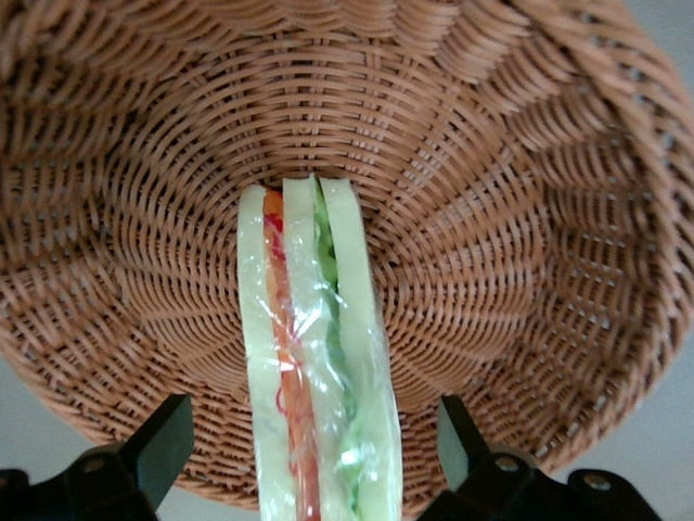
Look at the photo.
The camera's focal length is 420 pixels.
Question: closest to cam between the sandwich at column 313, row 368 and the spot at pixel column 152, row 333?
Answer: The nearer one is the sandwich at column 313, row 368.

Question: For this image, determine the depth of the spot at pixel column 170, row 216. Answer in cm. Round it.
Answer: It's about 19 centimeters away.

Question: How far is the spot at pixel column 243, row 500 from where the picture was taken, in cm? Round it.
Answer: About 25 centimeters.

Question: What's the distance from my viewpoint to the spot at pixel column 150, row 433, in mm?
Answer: The depth is 121 millimeters.

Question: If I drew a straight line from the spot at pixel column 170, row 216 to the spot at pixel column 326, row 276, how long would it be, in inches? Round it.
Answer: About 3 inches apart.

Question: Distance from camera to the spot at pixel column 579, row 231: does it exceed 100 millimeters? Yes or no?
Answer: yes

